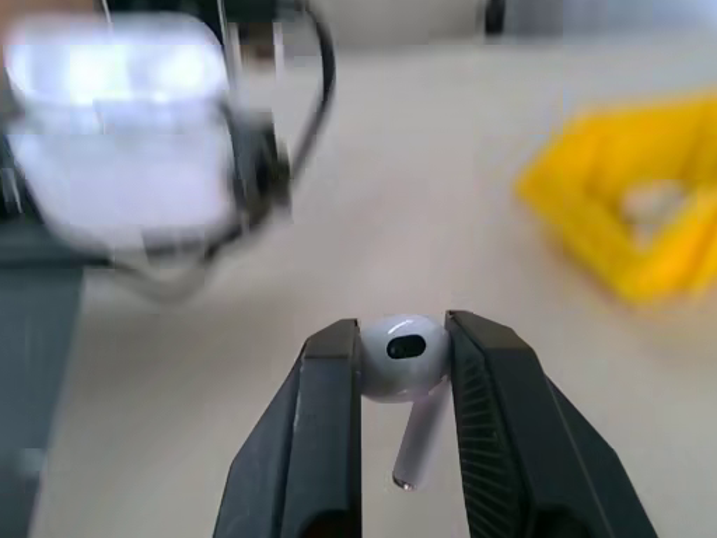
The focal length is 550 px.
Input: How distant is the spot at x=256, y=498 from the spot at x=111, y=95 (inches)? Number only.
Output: 4.4
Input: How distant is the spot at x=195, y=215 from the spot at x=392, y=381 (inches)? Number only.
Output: 3.0
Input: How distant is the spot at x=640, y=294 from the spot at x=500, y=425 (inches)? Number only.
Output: 12.0
